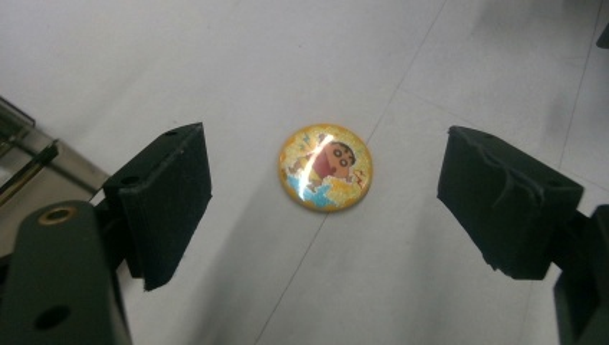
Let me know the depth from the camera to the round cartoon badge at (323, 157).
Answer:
145 mm
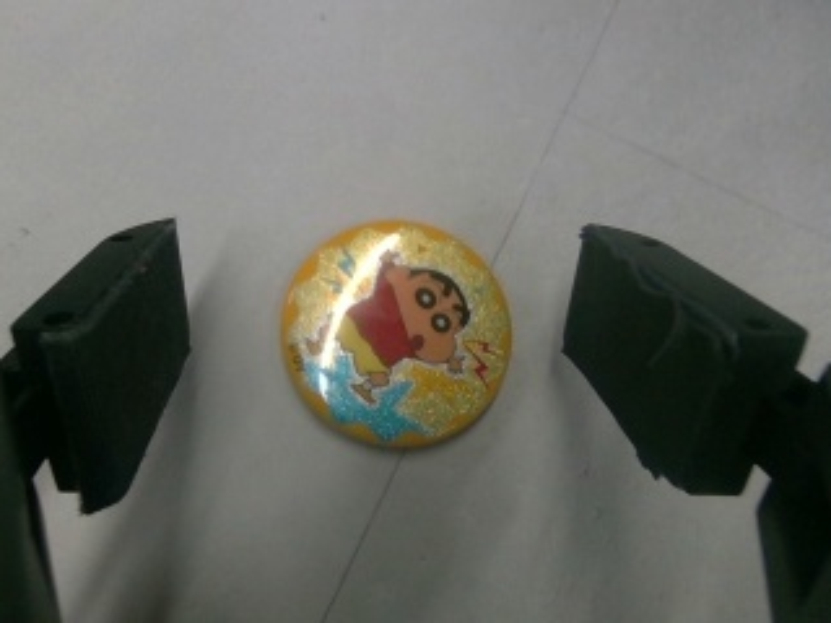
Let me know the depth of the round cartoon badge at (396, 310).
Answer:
106 mm
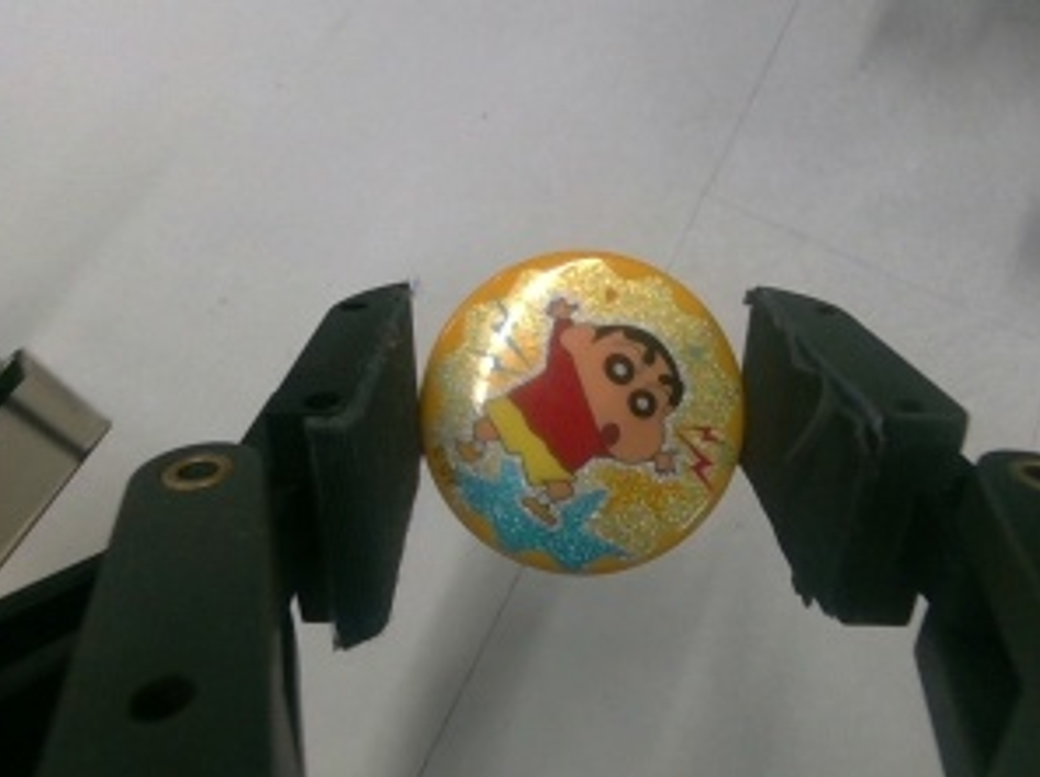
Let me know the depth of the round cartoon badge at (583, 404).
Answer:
92 mm
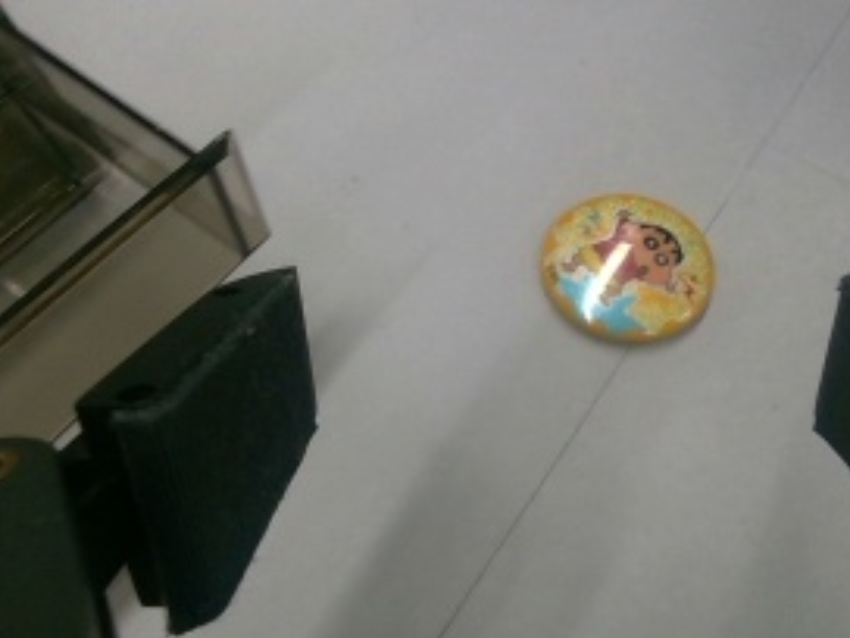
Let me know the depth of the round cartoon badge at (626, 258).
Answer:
172 mm
